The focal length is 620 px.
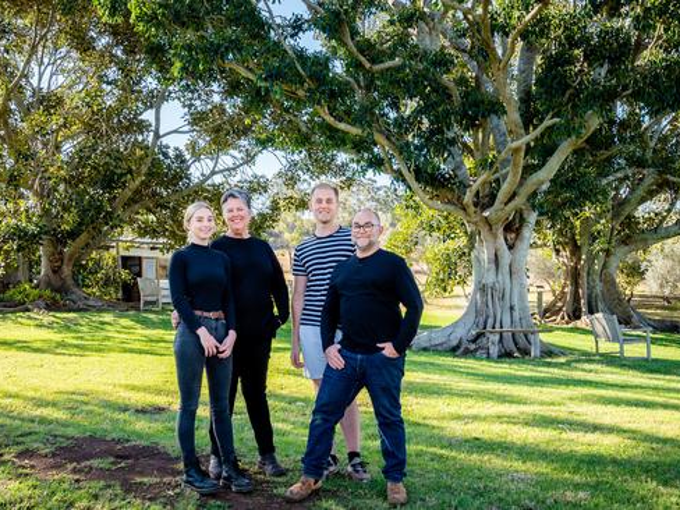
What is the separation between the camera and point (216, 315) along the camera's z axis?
3.96 m

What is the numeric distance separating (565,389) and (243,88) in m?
7.92

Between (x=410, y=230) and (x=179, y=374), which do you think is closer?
(x=179, y=374)

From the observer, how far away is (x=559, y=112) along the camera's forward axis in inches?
447

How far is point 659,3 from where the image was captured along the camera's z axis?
31.2 ft

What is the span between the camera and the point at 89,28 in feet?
58.5

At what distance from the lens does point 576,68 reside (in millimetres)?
11060

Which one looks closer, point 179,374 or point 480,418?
point 179,374

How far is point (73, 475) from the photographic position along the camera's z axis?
13.4 ft

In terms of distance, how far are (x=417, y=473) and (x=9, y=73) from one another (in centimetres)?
2036

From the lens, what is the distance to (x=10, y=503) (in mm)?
3575

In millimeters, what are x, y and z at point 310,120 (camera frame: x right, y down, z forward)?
(-618, -2757, 12790)

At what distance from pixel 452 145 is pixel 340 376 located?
8.51m

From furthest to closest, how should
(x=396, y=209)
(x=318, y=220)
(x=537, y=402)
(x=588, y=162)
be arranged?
(x=396, y=209)
(x=588, y=162)
(x=537, y=402)
(x=318, y=220)

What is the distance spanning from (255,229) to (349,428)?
17.7 m

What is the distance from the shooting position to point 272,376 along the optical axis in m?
8.83

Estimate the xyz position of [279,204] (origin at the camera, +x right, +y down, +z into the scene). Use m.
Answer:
(-2.20, -1.84, 22.57)

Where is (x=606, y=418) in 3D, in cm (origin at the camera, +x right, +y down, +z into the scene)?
(279, 171, 665)

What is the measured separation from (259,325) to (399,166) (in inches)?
343

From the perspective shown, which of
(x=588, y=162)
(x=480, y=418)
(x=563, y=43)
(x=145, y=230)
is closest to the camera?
(x=480, y=418)

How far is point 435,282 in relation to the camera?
20.2m

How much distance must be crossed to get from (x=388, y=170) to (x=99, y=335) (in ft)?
23.6

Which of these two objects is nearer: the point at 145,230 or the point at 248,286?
the point at 248,286
